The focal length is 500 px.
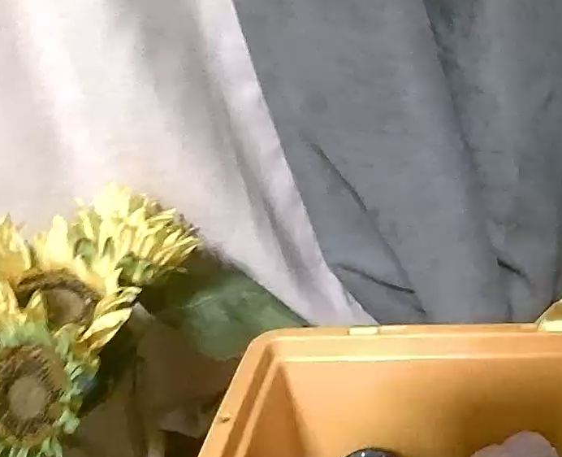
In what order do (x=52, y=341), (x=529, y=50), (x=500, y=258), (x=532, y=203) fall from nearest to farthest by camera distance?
(x=52, y=341) → (x=529, y=50) → (x=532, y=203) → (x=500, y=258)

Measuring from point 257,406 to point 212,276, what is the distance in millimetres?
108

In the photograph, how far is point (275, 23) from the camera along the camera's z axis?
330 mm

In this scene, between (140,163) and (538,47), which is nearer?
(538,47)

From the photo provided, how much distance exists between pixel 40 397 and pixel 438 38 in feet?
0.986

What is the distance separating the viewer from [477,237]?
326 mm

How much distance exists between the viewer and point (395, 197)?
32.8cm

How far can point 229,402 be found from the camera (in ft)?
0.934

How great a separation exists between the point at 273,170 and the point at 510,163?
0.636 ft

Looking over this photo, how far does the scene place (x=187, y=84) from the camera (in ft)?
1.158

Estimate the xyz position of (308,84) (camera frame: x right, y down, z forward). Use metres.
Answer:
(0.015, -0.100, 0.335)

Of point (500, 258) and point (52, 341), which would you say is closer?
point (52, 341)

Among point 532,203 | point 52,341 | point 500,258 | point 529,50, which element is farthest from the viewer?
point 500,258

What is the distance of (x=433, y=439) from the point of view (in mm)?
333

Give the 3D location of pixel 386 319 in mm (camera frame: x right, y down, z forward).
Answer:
(99, 84, 452)

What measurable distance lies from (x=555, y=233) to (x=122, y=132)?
0.323 m

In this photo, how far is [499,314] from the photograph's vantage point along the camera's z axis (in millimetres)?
348

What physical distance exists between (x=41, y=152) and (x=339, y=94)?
0.251m

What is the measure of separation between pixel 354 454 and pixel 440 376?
82 millimetres

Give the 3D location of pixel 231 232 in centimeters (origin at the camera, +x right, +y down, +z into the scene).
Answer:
(-3.8, 0.3, 37.7)

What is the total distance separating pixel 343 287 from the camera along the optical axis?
1.495 feet

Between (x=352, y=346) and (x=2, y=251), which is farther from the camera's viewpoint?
(x=352, y=346)

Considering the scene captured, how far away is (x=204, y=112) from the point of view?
364mm
